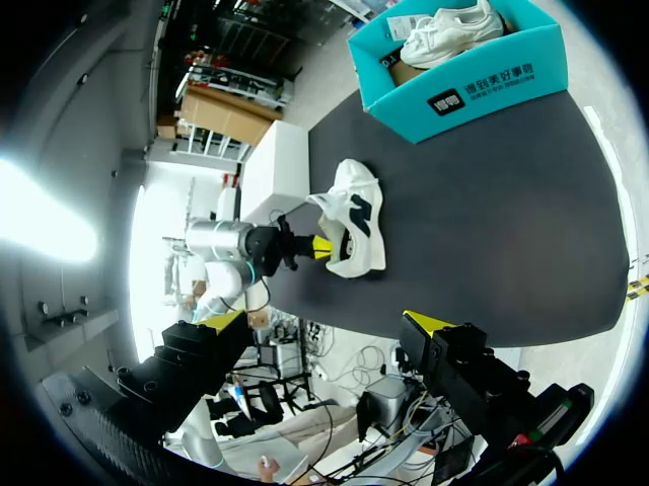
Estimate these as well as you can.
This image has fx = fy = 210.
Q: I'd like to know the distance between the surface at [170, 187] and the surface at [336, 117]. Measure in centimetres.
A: My estimate is 488 centimetres.
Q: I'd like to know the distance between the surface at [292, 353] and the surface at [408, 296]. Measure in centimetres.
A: My estimate is 191 centimetres.
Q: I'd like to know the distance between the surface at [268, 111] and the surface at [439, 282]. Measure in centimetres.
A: My estimate is 363 centimetres.
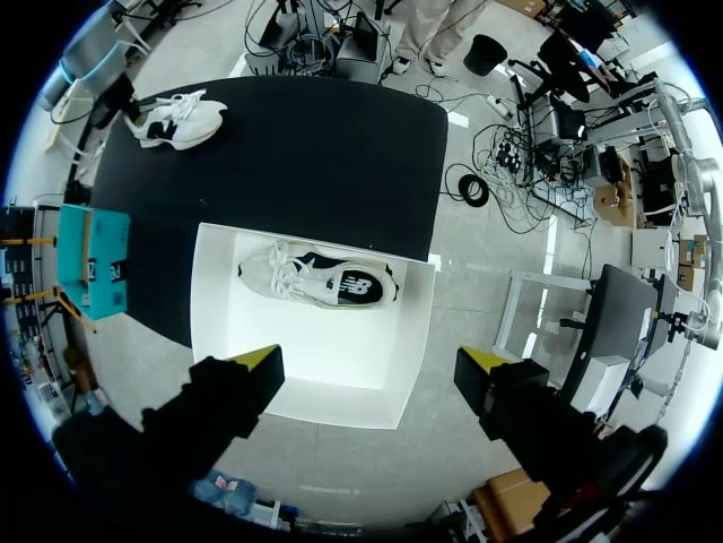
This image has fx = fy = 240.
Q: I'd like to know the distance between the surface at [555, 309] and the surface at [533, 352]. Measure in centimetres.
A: My estimate is 37 centimetres.
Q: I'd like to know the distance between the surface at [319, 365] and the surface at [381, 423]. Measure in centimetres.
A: My estimate is 18 centimetres.
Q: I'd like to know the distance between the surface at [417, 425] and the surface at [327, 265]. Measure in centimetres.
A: My estimate is 152 centimetres.
